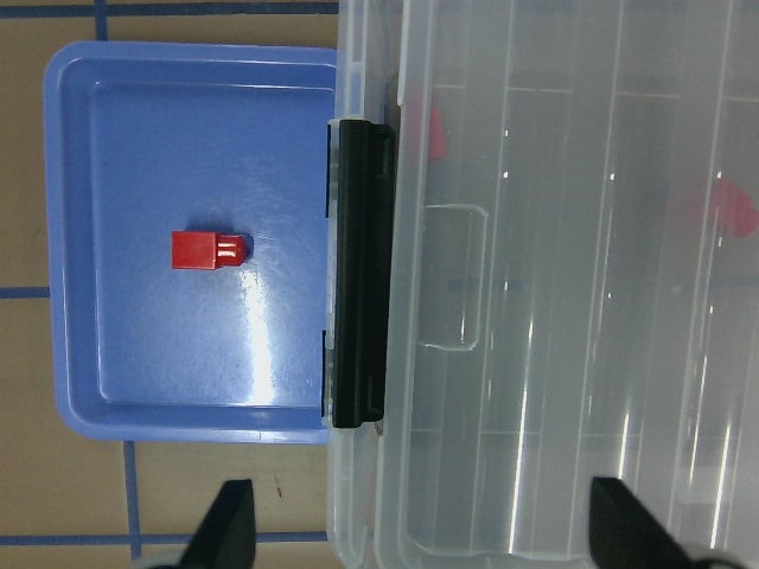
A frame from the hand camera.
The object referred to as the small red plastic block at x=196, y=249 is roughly 59 millimeters long.
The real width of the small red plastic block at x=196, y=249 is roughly 30 millimeters.
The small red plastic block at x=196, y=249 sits 449 millimeters from the camera.
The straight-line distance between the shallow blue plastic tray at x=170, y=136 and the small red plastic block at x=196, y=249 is 105 millimeters.
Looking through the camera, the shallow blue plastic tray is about 471 millimeters away.
